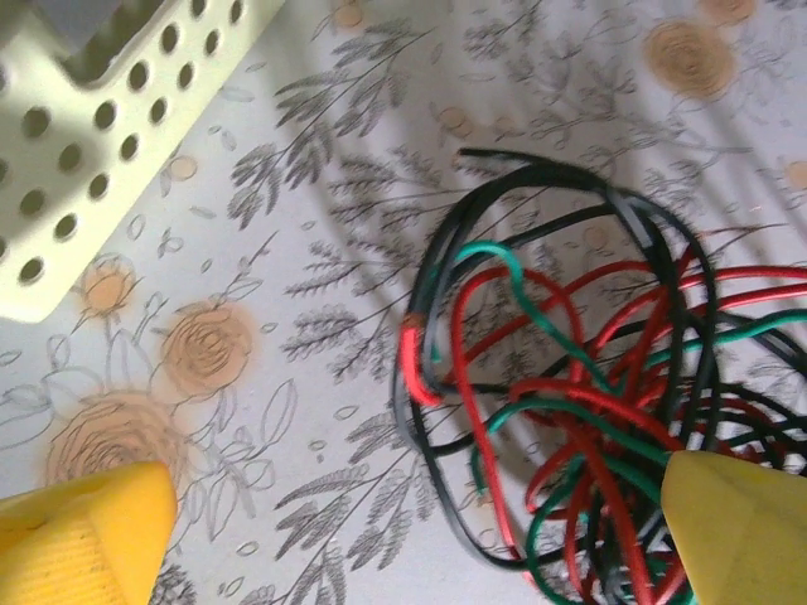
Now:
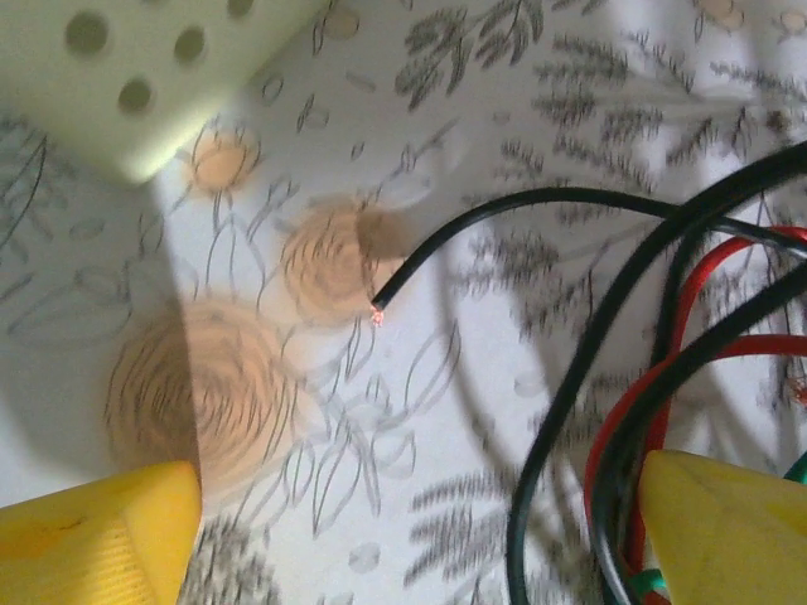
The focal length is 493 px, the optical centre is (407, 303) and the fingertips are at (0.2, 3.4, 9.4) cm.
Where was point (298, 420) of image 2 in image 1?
[190, 467]
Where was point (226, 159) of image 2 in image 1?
[109, 285]
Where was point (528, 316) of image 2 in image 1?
[339, 365]
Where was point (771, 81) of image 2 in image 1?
[494, 170]
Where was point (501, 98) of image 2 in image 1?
[306, 210]
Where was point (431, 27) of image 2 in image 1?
[250, 162]
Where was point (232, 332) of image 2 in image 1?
[133, 414]
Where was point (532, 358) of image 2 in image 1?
[345, 394]
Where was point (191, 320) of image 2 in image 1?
[100, 411]
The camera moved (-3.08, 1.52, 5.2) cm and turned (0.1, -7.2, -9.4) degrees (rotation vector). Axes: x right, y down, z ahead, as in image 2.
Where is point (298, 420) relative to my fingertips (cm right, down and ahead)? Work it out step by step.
In image 1: (190, 467)
Lens distortion: small
With the camera's turn undone = (190, 467) rotated by (-0.1, 7.2, 9.4) degrees = (238, 429)
Shift in x = 238 - 298 = -60 px
Pixels from centre = 238 - 407 = -169 px
Depth = (focal length * move right - pixels from centre * move ahead) / shift = (493 * (-3.08) - (-169) * 5.2) / (-60) = (-1518.44 - (-878.8)) / (-60) = -639.64 / (-60) = 10.7 cm
Right of the camera = (x - centre x) * depth / focal length = (298 - 407) * 10.7 / 493 = -2.4 cm
Down from the camera = (y - centre y) * depth / focal length = (420 - 303) * 10.7 / 493 = 2.5 cm
From the fingertips = (right, down, depth) - fingertips = (-2.4, 2.5, 10.7) - (0.2, 3.4, 9.4) = (-2.6, -0.9, 1.3) cm
Is that point where the fingertips would close? no
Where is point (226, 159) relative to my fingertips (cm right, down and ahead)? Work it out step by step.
In image 1: (109, 285)
Lens distortion: small
With the camera's turn undone = (109, 285) rotated by (-0.1, 7.2, 9.4) degrees = (194, 246)
Shift in y = 246 - 159 = 87 px
Pixels from centre = 246 - 303 = -57 px
Depth = (focal length * move down - pixels from centre * move ahead) / shift = (493 * 1.52 - (-57) * 5.2) / 87 = (749.36 - (-296.4)) / 87 = 1045.76 / 87 = 12.0 cm
Right of the camera = (x - centre x) * depth / focal length = (226 - 407) * 12.0 / 493 = -4.4 cm
Down from the camera = (y - centre y) * depth / focal length = (159 - 303) * 12.0 / 493 = -3.5 cm
From the fingertips = (right, down, depth) - fingertips = (-4.4, -3.5, 12.0) - (0.2, 3.4, 9.4) = (-4.6, -6.9, 2.6) cm
Is that point where the fingertips would close? no
